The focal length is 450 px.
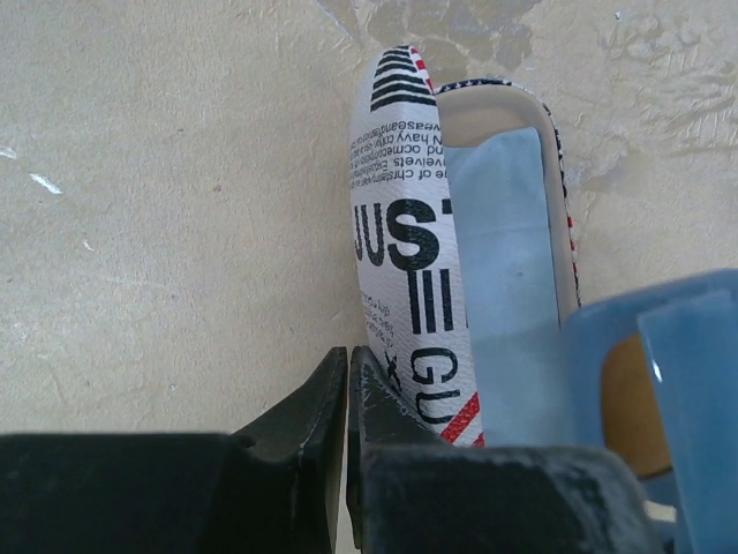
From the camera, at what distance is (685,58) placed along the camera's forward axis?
0.200m

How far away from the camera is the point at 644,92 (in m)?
0.196

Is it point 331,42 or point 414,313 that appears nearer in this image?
point 414,313

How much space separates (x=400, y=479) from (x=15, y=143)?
17.2 centimetres

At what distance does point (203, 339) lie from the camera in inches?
6.31

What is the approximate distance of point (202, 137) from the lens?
155 mm

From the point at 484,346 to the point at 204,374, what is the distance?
4.08 inches

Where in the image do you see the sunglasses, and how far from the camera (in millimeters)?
(669,381), 92 millimeters

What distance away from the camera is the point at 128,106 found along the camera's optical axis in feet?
0.490

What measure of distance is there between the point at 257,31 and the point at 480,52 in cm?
8.6

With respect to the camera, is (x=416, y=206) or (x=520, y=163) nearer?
(x=416, y=206)

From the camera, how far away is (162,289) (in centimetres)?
15.6

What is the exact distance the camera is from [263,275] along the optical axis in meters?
0.163

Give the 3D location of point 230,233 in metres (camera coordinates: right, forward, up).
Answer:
(-0.052, 0.160, 0.017)

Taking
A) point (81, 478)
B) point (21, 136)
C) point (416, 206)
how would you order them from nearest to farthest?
point (81, 478)
point (416, 206)
point (21, 136)

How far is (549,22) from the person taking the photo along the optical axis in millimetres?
183

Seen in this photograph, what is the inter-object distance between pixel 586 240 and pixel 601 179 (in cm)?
2.7

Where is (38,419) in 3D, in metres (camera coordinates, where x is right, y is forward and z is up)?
(-0.113, 0.149, -0.047)
